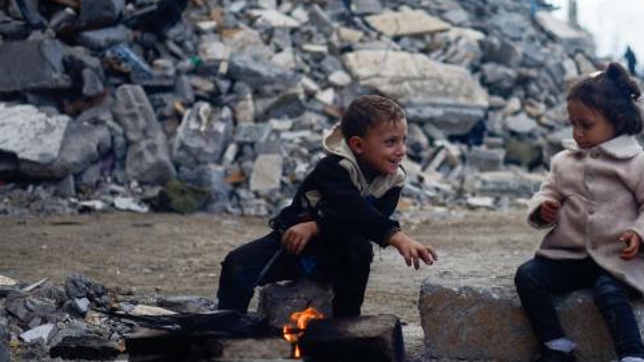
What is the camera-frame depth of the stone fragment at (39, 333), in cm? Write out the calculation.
Edge pixels: (19, 337), (54, 325)
Actual size across the line of sight ≈ 17.2 cm
Size in pixels = √((54 - 19)² + (337 - 325)²) = 37 px
Focal length ≈ 860 px
Depth = focal length × actual size / size in pixels = 860 × 17.2 / 37 = 399.8 cm
